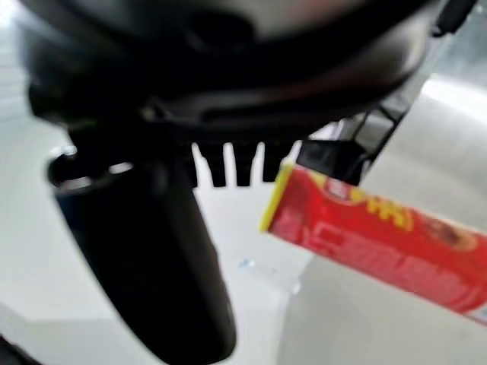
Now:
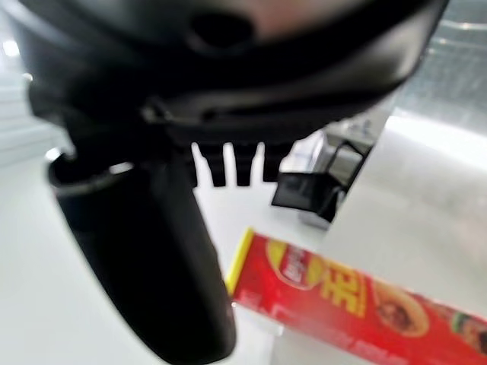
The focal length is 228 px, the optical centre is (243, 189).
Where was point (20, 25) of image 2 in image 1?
on the gripper
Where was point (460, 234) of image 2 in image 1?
out of view
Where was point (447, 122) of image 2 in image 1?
out of view
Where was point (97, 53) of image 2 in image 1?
on the gripper
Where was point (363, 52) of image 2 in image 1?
on the gripper
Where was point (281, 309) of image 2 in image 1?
[323, 228]
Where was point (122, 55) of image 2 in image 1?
on the gripper
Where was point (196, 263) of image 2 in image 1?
on the gripper
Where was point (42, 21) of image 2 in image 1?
on the gripper
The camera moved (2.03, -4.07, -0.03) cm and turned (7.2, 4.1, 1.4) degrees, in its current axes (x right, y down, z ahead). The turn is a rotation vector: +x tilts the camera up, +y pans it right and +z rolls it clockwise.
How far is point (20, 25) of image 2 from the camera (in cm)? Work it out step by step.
Same point in image 1: it moves with the camera, so can't triangulate
Depth by eye ≈ 4.2 cm
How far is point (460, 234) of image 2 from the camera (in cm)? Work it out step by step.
Same point in image 1: out of view, so can't triangulate
Depth by eye ≈ 23.3 cm
